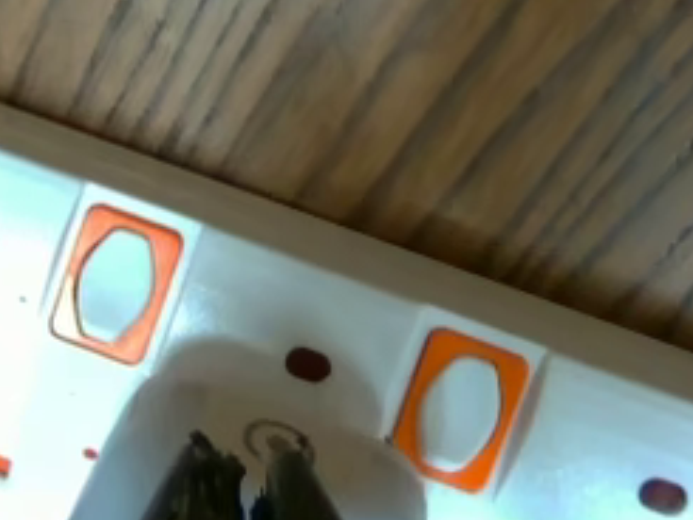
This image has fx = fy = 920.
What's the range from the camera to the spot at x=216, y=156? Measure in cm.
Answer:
15.1cm
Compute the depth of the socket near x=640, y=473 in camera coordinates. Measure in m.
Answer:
0.141m
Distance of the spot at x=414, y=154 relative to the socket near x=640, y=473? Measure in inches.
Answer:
2.3in
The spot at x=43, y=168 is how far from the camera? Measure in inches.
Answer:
5.2in
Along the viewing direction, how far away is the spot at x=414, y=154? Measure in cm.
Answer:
14.9cm
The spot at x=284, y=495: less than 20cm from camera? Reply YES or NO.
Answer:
YES
